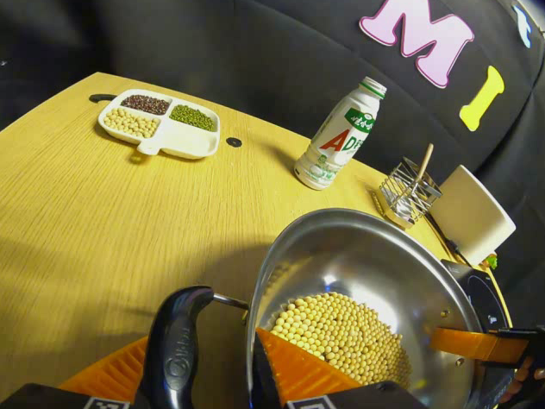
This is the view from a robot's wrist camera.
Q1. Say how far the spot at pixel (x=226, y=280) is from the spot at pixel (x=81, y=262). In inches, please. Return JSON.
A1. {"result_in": 5}

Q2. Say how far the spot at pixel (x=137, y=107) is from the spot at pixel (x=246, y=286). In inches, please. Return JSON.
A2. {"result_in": 12}

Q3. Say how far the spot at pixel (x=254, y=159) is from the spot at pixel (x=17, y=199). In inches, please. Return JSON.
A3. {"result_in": 12}

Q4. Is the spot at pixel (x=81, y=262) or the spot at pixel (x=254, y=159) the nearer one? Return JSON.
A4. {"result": "spot at pixel (x=81, y=262)"}

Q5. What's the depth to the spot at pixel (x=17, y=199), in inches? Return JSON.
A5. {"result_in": 6}

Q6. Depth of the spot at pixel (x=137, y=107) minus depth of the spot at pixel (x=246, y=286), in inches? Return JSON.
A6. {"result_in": 4}

